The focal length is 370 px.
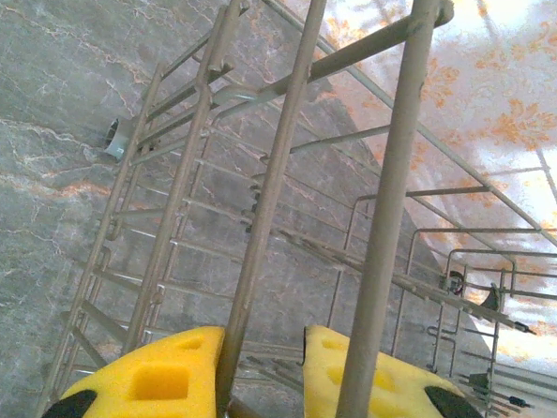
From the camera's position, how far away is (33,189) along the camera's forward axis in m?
0.23

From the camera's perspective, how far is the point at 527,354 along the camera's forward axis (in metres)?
0.61

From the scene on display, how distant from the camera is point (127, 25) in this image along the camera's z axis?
0.28 meters

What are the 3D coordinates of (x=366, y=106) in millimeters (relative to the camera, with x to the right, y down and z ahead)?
(100, -117, 421)

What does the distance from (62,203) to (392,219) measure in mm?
242

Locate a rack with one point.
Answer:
(162, 218)

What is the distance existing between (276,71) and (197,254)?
197 millimetres

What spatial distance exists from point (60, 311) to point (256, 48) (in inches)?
10.97

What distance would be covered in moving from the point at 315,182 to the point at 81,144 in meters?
0.23

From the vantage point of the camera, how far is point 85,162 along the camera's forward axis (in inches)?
9.95

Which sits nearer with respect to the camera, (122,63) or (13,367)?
(13,367)

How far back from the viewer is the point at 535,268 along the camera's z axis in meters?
0.46

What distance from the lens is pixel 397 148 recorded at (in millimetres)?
67

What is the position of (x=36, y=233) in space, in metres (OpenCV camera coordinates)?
(-0.156, 0.016, 0.232)

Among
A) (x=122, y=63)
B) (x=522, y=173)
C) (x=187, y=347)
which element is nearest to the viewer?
(x=187, y=347)

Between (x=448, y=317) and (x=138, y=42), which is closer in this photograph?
(x=138, y=42)

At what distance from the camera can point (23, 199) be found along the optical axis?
229 millimetres

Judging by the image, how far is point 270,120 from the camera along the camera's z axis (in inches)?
14.15
